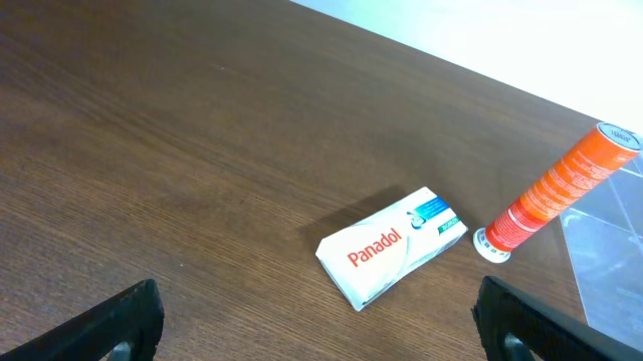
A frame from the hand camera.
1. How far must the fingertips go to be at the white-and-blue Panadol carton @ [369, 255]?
14 cm
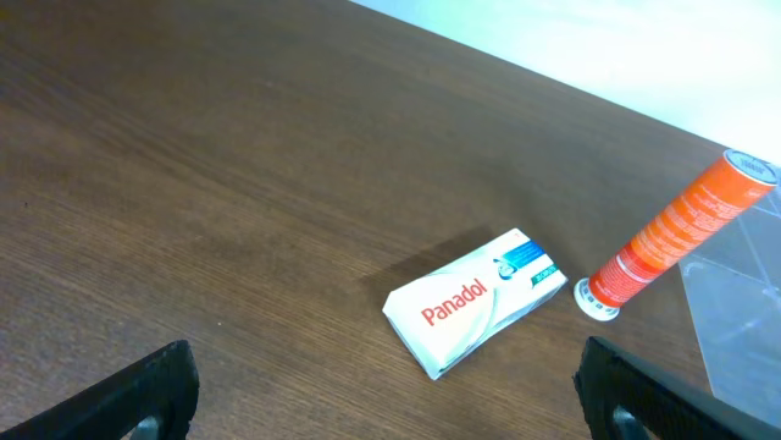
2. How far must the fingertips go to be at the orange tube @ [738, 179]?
21 cm
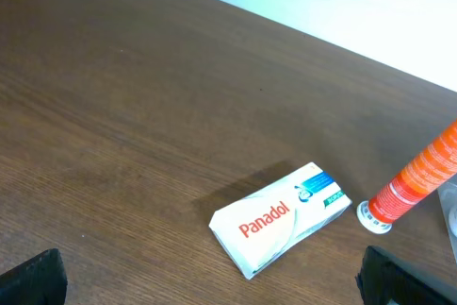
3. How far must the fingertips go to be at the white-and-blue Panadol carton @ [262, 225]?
14 cm
